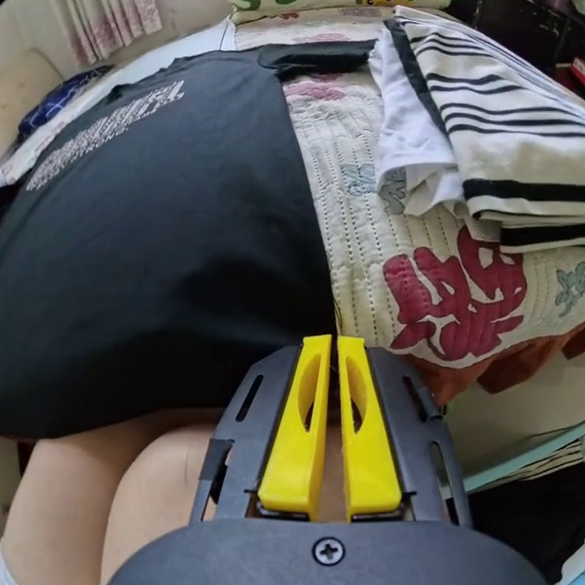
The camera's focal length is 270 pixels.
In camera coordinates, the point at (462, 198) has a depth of 16.5 cm.
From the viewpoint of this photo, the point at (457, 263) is 19.4 cm away.
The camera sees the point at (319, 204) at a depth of 22.7 cm.
